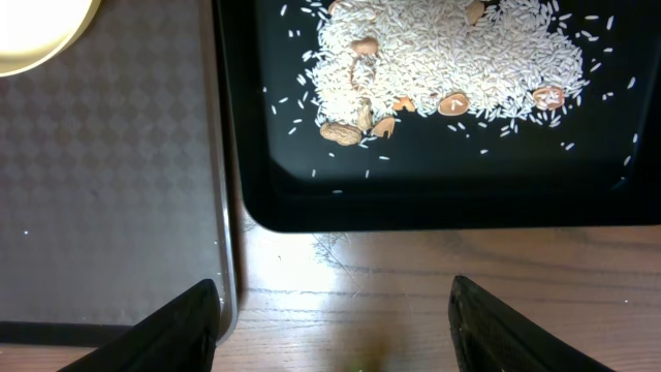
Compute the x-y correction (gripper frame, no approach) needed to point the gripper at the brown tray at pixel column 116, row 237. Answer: 16.7 centimeters left and 7.5 centimeters down
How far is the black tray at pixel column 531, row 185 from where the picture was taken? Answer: 23.3 centimeters
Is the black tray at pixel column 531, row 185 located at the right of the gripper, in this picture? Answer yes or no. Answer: yes
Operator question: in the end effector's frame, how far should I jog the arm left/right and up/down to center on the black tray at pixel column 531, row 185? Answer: 14.2 centimeters right and 2.6 centimeters down
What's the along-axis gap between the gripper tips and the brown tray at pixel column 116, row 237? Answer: 14.8 centimeters
